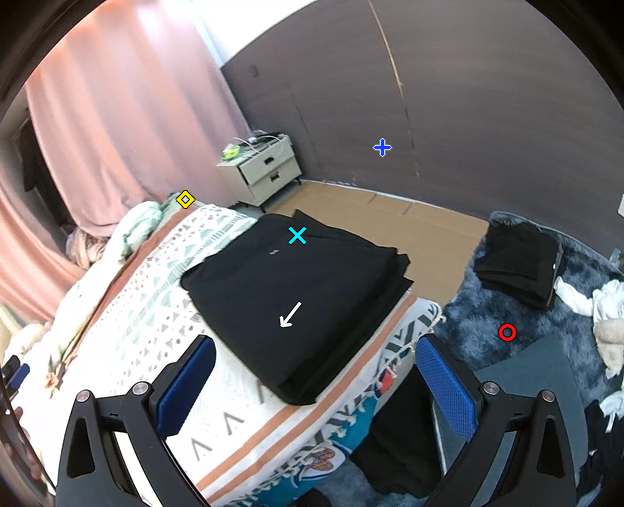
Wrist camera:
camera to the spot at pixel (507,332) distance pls 22.5 inches
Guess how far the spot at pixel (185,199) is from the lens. 49.6 inches
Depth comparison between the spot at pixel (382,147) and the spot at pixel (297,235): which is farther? the spot at pixel (382,147)
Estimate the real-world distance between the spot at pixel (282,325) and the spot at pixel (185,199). 51.8 inches
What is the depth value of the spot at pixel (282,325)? 11.4 inches
